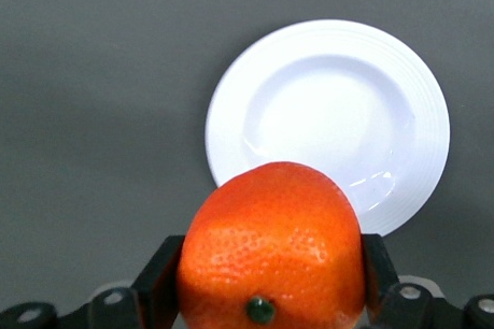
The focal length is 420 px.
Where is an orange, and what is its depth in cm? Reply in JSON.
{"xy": [270, 277], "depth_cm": 12.3}
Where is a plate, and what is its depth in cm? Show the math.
Position in the image: (330, 95)
Opposite edges: (219, 81), (447, 155)
Span in pixels = √((447 - 219)² + (155 - 81)²) = 240 px
Real span ≈ 21.5 cm
Distance from the camera = focal length · real span / span in pixels = 420 · 21.5 / 240 = 37.6 cm
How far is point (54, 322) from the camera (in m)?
0.107
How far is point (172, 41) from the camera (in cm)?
39.0
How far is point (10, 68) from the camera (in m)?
0.396
